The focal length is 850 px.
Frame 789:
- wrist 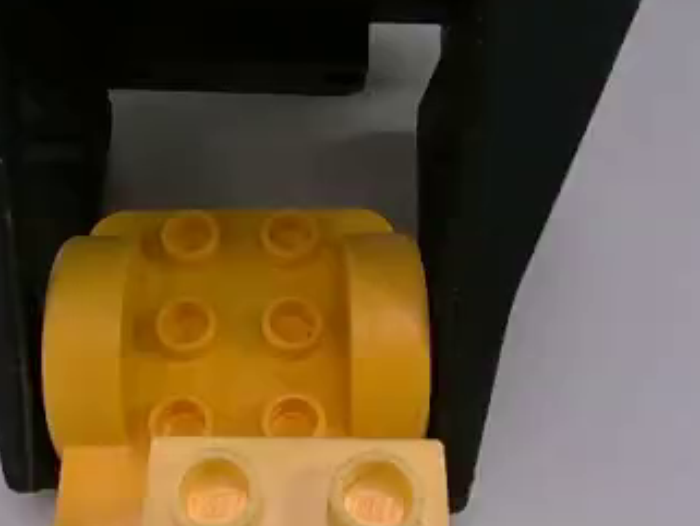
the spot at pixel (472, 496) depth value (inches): 5.6
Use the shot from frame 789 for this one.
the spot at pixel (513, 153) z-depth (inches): 4.4
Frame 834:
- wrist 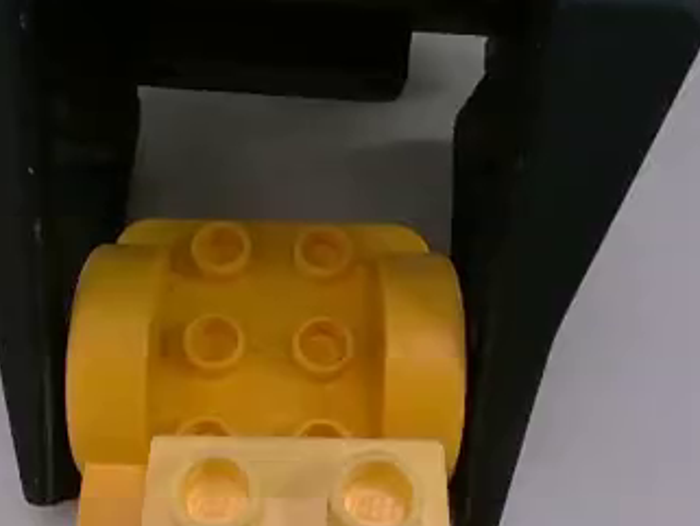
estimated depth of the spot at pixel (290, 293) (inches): 5.1
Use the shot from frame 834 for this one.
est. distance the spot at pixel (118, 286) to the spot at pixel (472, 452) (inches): 2.2
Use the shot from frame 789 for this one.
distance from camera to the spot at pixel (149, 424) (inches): 4.8
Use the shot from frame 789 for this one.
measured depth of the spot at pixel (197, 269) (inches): 5.2
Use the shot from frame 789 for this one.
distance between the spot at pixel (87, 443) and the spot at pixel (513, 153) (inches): 2.8
